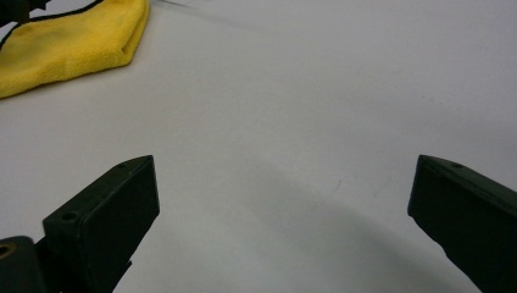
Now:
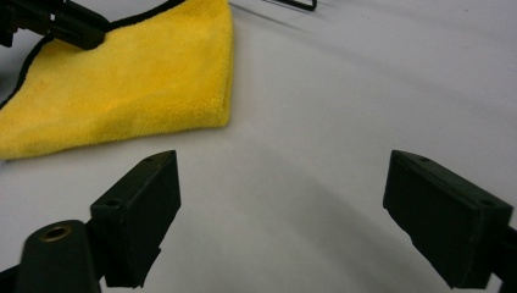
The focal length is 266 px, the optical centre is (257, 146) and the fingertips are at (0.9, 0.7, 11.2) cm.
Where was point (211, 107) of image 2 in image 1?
[113, 49]
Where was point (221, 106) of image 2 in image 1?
[121, 49]
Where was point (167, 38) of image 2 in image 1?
[99, 18]
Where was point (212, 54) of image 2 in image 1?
[123, 21]
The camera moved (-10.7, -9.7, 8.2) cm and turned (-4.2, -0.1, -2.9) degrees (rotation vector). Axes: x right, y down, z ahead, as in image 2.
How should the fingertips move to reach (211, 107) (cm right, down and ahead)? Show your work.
Match in image 1: (113, 49)
Lens distortion: small
Without the rotation = (113, 49) rotated by (4.2, 0.1, 2.9) degrees = (115, 19)
Disparity in x = 115 − 211 = -96 px
Pixels from centre = 115 − 257 = -142 px
Depth = (focal length × move right − pixels from centre × move ahead) / disparity = (266 × (-10.7) − (-142) × 8.2) / (-96) = (-2846.2 − (-1164.4)) / (-96) = -1681.8 / (-96) = 17.5 cm
Right of the camera = (x − centre x) × depth / focal length = (211 − 257) × 17.5 / 266 = -3.0 cm
Down from the camera = (y − centre y) × depth / focal length = (107 − 146) × 17.5 / 266 = -2.6 cm
From the fingertips = (right, down, depth) − fingertips = (-3.0, -2.6, 17.5) − (0.9, 0.7, 11.2) = (-3.9, -3.3, 6.3) cm
Is that point where the fingertips would close? no
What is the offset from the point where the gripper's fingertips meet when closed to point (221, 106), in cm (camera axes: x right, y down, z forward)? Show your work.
Match in image 1: (121, 49)
Lens distortion: small
Without the rotation = (121, 49) rotated by (4.2, 0.1, 2.9) degrees = (123, 19)
Disparity in x = 123 − 221 = -98 px
Pixels from centre = 123 − 257 = -134 px
Depth = (focal length × move right − pixels from centre × move ahead) / disparity = (266 × (-10.7) − (-134) × 8.2) / (-98) = (-2846.2 − (-1098.8)) / (-98) = -1747.4 / (-98) = 17.8 cm
Right of the camera = (x − centre x) × depth / focal length = (221 − 257) × 17.8 / 266 = -2.4 cm
Down from the camera = (y − centre y) × depth / focal length = (106 − 146) × 17.8 / 266 = -2.7 cm
From the fingertips = (right, down, depth) − fingertips = (-2.4, -2.7, 17.8) − (0.9, 0.7, 11.2) = (-3.3, -3.4, 6.6) cm
Is that point where the fingertips would close? no
